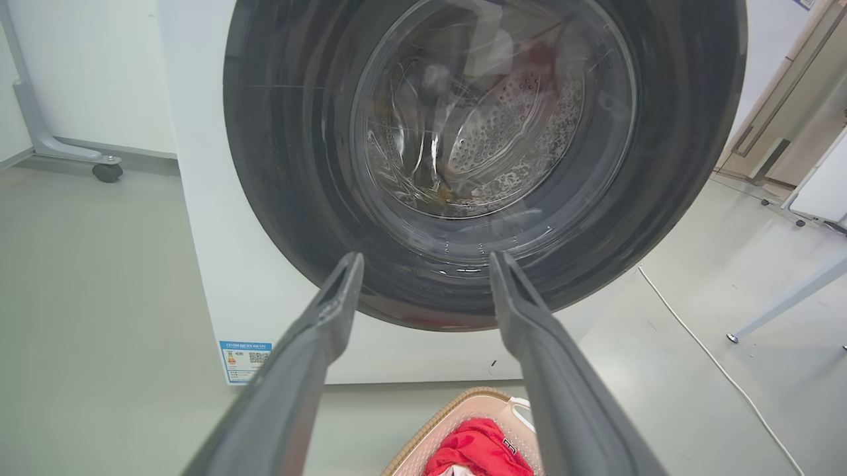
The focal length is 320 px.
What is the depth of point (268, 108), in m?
0.261
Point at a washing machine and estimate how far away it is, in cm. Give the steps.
Location: (421, 133)
Opposite edges: (184, 192), (698, 192)
Size in the image = 698 − 184 = 514 px
Real size ≈ 57.0 cm
Depth = focal length × real size / size in the image = 320 × 57.0 / 514 = 35.5 cm
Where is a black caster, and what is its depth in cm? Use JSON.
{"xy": [107, 172], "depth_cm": 89.8}
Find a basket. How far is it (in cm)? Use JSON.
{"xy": [484, 402], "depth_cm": 49.2}
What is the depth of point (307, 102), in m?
0.266
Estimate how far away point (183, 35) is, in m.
0.240
